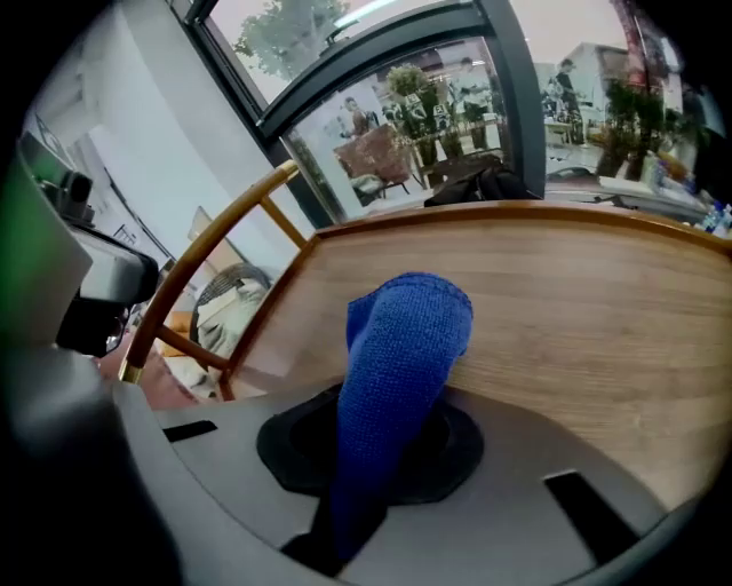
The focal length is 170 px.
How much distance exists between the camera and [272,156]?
22.44 inches

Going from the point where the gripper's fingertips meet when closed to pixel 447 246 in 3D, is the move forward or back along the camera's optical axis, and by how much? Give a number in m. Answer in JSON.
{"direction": "forward", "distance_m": 0.043}

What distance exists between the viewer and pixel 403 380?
0.180 ft

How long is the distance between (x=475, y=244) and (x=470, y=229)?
2.1cm

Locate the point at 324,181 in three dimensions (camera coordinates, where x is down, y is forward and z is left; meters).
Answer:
(-0.597, 0.828, 0.275)

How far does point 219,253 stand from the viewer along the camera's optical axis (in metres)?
0.835

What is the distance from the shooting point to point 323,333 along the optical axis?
15.9 centimetres

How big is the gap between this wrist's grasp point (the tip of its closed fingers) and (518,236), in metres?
0.164

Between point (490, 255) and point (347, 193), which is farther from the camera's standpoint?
point (347, 193)

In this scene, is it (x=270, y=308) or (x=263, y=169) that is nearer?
(x=270, y=308)

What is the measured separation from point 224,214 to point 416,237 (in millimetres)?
246

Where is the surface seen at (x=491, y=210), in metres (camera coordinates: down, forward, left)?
(-0.077, 0.137, -0.110)

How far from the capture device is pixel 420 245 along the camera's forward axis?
0.167 meters

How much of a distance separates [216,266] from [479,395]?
1.528 metres

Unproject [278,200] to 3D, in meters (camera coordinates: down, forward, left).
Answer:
(-0.388, 0.638, 0.414)

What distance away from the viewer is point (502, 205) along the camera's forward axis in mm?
130

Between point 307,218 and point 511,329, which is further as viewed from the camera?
point 307,218

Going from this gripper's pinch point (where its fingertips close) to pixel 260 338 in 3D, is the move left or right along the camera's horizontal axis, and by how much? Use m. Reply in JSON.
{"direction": "left", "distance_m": 0.147}

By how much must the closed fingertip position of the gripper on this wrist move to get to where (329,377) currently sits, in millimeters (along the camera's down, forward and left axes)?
(16, 21, 29)

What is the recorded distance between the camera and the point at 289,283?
0.249m

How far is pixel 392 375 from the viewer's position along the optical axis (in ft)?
0.183

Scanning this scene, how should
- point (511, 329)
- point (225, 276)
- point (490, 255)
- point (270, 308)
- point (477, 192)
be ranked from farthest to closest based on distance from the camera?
point (225, 276)
point (477, 192)
point (270, 308)
point (490, 255)
point (511, 329)

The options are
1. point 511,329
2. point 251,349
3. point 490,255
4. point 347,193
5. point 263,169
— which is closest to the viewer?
point 511,329

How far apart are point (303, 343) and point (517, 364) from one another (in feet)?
0.572

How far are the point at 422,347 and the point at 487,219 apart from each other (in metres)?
0.156

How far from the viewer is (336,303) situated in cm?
17.5

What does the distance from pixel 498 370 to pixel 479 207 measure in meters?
0.143
